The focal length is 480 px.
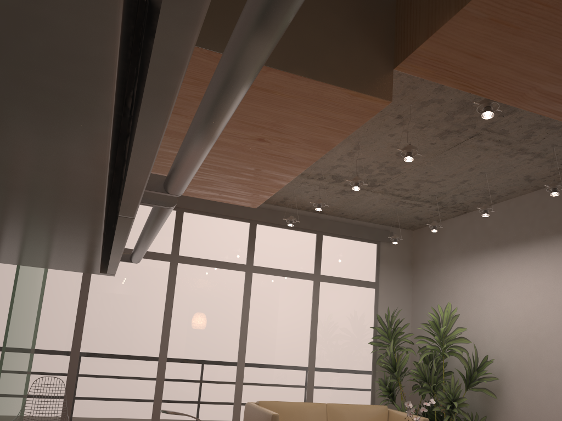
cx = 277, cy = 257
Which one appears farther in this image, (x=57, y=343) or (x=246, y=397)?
(x=246, y=397)

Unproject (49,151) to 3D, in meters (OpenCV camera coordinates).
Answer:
(-0.17, -0.08, 0.36)

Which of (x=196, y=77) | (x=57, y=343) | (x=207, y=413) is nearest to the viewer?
(x=196, y=77)

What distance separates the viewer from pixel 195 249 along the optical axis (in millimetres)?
6399

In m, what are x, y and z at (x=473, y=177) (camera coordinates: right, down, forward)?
(2.14, -0.88, 5.29)

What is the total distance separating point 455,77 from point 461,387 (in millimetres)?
4834

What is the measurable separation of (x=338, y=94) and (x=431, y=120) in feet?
6.84

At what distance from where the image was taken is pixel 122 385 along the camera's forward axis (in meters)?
5.84

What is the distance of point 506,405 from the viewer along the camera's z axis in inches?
218

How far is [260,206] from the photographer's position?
269 inches

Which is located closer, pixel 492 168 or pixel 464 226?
pixel 492 168

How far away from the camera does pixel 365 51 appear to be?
235cm

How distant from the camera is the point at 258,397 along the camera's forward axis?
6.40 m

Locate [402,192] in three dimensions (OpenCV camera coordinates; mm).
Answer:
(1539, -798, 5956)

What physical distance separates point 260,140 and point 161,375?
401cm

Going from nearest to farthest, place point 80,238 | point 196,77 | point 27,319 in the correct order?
1. point 80,238
2. point 196,77
3. point 27,319

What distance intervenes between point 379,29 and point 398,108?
64.3 inches

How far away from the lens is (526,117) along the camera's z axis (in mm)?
3941

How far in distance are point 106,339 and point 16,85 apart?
600cm

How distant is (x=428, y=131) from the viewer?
4.31 metres

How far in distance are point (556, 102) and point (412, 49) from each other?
926mm

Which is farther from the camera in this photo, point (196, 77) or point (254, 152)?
point (254, 152)

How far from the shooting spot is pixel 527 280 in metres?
5.49
